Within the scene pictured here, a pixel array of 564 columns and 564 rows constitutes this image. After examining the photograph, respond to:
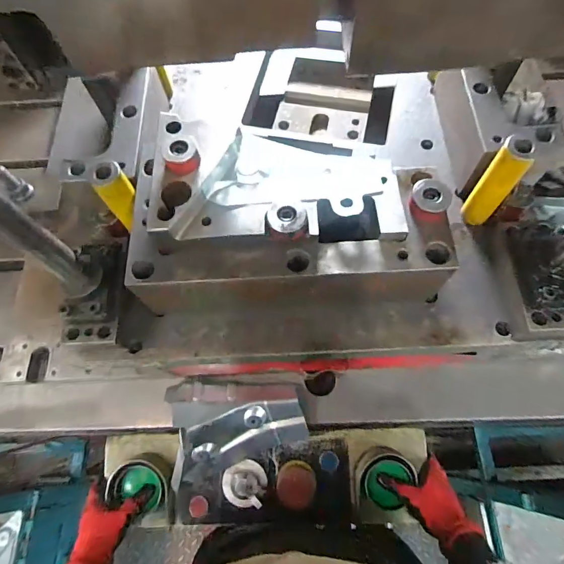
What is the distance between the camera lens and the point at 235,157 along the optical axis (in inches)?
18.29

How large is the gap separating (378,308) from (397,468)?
0.246m

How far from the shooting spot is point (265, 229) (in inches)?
17.15

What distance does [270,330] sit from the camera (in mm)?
518

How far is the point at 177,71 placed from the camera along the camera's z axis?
720 mm

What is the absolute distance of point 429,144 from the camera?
62.1cm

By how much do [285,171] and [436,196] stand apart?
178mm

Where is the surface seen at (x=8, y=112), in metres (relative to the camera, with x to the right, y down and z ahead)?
(-0.582, -0.361, 0.832)

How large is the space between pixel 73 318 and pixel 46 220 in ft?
0.976

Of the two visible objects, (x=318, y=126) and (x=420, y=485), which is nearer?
(x=420, y=485)

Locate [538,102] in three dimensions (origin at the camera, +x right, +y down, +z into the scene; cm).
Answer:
(48.3, -33.7, 73.6)

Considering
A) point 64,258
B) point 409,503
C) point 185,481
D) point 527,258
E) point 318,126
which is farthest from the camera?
point 318,126

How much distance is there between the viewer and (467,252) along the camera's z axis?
0.551 m

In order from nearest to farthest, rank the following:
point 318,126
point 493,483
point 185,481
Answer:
point 185,481, point 318,126, point 493,483

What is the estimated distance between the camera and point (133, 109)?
564 millimetres

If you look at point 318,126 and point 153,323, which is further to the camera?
point 318,126

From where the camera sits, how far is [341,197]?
1.515 ft

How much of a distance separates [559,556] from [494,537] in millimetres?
139

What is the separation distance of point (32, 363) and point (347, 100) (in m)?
0.717

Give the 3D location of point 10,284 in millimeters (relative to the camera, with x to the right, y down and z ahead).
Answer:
(-496, 5, 716)

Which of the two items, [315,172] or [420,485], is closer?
[315,172]

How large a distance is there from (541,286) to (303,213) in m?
0.293

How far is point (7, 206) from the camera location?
350 millimetres
